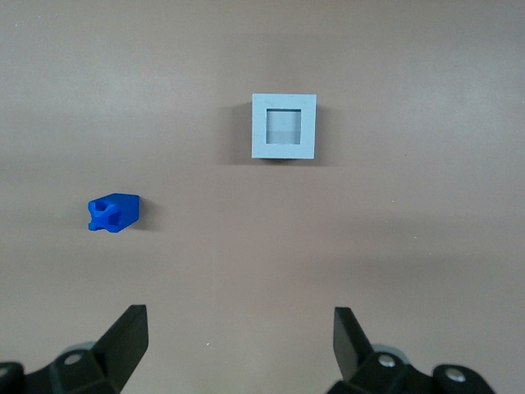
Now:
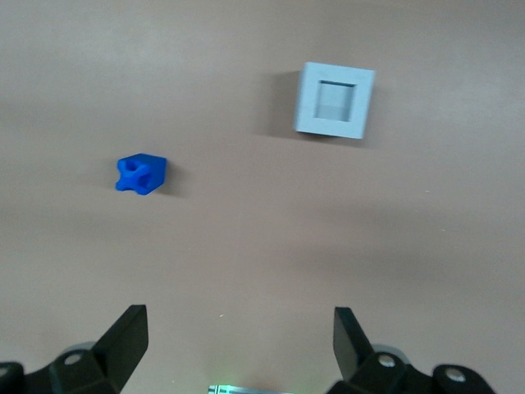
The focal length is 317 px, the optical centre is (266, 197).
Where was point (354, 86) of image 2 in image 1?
[301, 111]
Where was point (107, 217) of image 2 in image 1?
[88, 257]
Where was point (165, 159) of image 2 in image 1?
[138, 196]
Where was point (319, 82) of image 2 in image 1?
[267, 110]
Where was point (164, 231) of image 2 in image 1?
[143, 265]
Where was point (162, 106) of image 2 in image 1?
[130, 147]
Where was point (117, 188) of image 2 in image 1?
[90, 228]
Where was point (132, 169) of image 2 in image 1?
[102, 209]
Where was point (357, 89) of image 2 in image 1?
[303, 113]
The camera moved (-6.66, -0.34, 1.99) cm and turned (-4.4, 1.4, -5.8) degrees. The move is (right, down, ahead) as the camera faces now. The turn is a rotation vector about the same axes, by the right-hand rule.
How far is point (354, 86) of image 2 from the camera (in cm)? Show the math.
Match in image 1: (301, 111)
Lens distortion: small
Corrected for the turn = (301, 111) rotated by (4.4, -1.4, 5.8) degrees = (304, 88)
Shift in x = 304 - 354 = -50 px
Pixels from centre = 304 - 266 = 38 px
Depth = (focal length * move right - pixels from centre * move ahead) / shift = (317 * (-6.66) - 38 * 1.99) / (-50) = (-2111.22 - 75.62) / (-50) = -2186.84 / (-50) = 43.7 cm
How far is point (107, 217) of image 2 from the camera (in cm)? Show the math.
Match in image 1: (88, 257)
Lens distortion: small
Corrected for the turn = (88, 257) rotated by (4.4, -1.4, 5.8) degrees = (75, 214)
Shift in x = 75 - 107 = -32 px
Pixels from centre = 75 - 266 = -191 px
Depth = (focal length * move right - pixels from centre * move ahead) / shift = (317 * (-6.66) - (-191) * 1.99) / (-32) = (-2111.22 - (-380.09)) / (-32) = -1731.13 / (-32) = 54.1 cm
